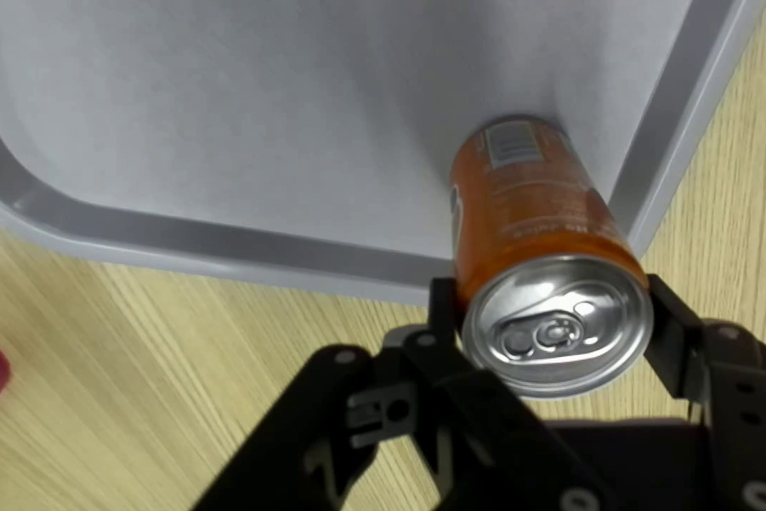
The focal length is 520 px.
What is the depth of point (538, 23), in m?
0.199
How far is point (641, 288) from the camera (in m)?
0.141
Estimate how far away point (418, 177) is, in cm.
23.3
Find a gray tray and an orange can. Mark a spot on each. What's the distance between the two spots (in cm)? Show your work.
Gray tray: pixel (229, 133), depth ≈ 22.1 cm
Orange can: pixel (545, 256), depth ≈ 13.8 cm
Offset in the image plane ≈ 13.0 cm
Depth offset = 22.1 - 13.8 = 8.3 cm
Distance = √(offset in the image plane² + depth offset²) = √(13.0² + 8.3²) = 15.4 cm
